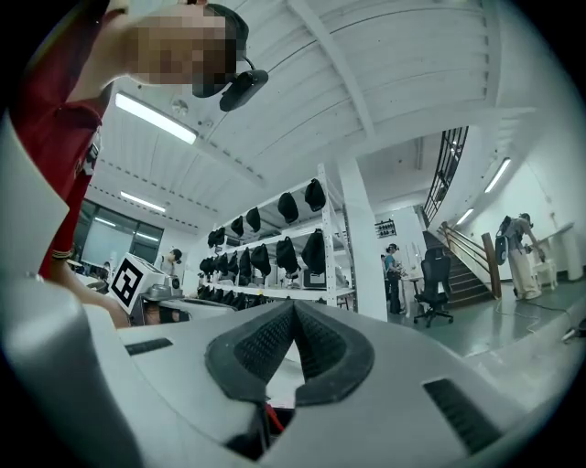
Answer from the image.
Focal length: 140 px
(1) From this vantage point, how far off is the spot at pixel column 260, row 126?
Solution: About 1.53 metres.
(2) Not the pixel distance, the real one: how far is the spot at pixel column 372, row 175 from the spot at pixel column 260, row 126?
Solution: About 5.08 metres.
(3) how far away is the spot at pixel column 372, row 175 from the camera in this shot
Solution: About 4.97 metres.
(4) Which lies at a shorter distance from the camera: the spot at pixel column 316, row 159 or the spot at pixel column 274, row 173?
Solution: The spot at pixel column 316, row 159.
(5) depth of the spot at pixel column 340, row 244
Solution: About 1.23 metres.
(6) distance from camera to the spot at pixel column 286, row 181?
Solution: About 2.37 metres.
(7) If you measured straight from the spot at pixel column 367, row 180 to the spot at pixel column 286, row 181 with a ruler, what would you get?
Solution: About 4.49 metres.
